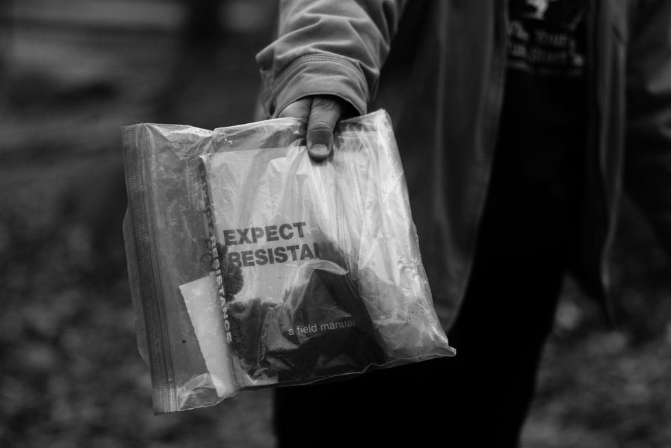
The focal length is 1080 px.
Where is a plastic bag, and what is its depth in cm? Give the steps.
Pixel: (271, 258)
Edges: (126, 236), (427, 283)
Size in pixels = sqrt((427 - 126)**2 + (283 - 236)**2) = 305 px
True size ~ 28.2 cm
Distance = focal length * true size / size in pixels = 1080 * 28.2 / 305 = 99.9 cm
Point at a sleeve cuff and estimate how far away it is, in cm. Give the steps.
Pixel: (315, 82)
Edges: (265, 89), (365, 79)
Size in pixels = sqrt((365 - 265)**2 + (89 - 79)**2) = 100 px
True size ~ 9.6 cm
Distance = focal length * true size / size in pixels = 1080 * 9.6 / 100 = 103.7 cm
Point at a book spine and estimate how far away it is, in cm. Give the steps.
Pixel: (215, 248)
Edges: (201, 157), (230, 342)
Size in pixels = sqrt((230 - 201)**2 + (342 - 157)**2) = 187 px
True size ~ 17.2 cm
Distance = focal length * true size / size in pixels = 1080 * 17.2 / 187 = 99.3 cm
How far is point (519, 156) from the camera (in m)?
1.300
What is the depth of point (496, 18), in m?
1.193
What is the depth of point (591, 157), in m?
1.300
